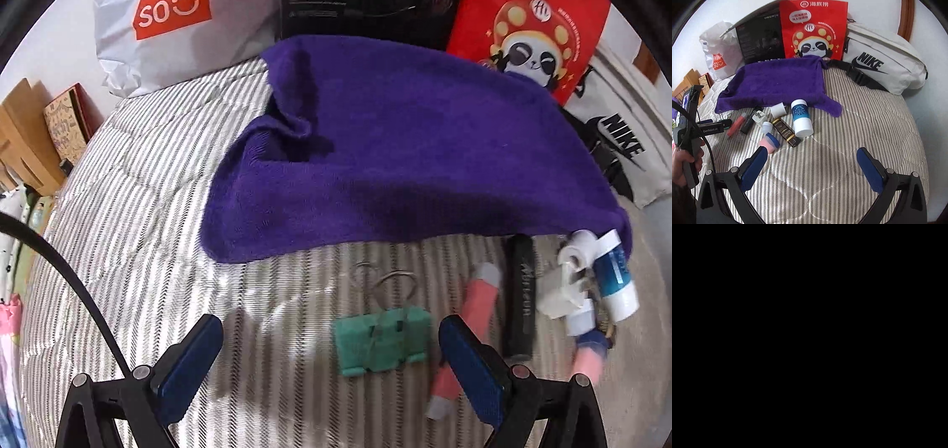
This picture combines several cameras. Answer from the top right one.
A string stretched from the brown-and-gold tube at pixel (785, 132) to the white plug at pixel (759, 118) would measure 68 millimetres.
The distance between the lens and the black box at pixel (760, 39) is 305 millimetres.
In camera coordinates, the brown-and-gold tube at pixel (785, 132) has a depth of 210 millimetres.
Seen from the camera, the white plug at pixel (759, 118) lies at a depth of 209 millimetres.
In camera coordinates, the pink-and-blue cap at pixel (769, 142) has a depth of 187 millimetres.
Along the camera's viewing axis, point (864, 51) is 276 millimetres out.
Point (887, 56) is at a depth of 228 millimetres.
